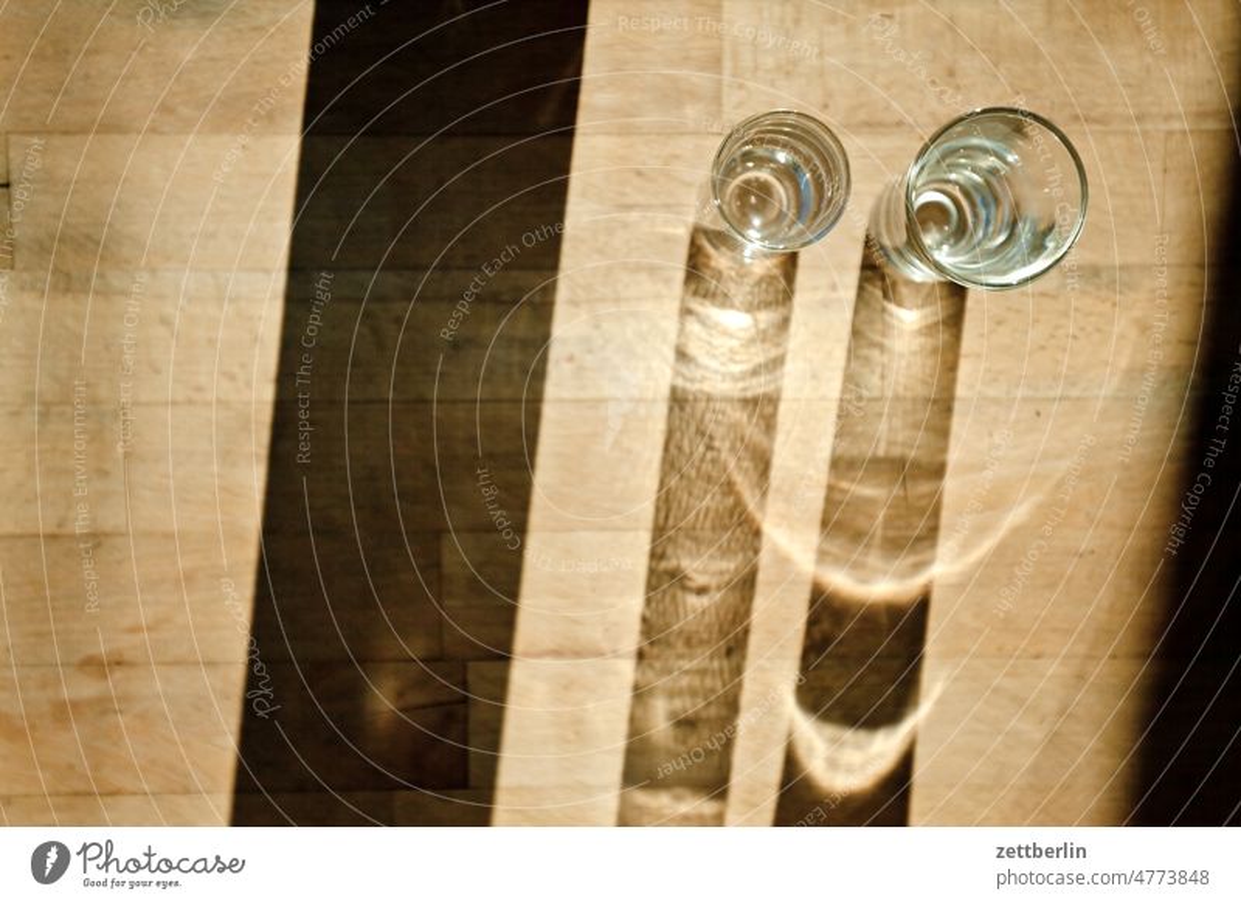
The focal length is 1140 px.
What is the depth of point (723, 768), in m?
0.47
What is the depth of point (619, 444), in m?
0.47
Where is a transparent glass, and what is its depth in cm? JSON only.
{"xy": [985, 202], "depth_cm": 45.2}
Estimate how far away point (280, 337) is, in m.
0.46
